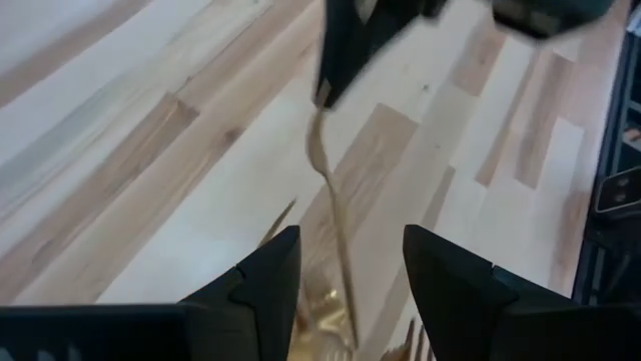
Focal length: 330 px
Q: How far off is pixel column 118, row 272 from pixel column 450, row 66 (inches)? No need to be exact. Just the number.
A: 15
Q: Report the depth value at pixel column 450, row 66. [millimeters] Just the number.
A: 373
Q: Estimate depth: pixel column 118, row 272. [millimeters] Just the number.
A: 235
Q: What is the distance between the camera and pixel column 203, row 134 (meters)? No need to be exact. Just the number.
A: 0.29
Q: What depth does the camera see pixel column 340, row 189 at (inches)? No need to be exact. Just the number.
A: 11
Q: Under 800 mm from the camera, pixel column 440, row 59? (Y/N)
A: Y
